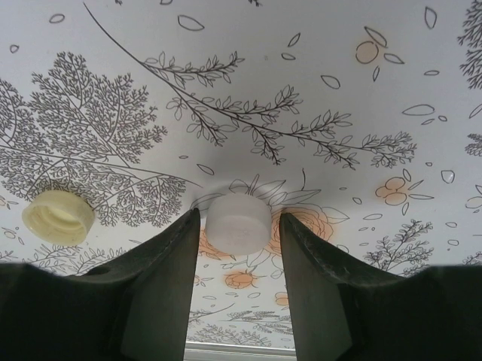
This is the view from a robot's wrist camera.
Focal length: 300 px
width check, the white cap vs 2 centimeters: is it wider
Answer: yes
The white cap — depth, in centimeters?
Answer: 13.7 centimeters
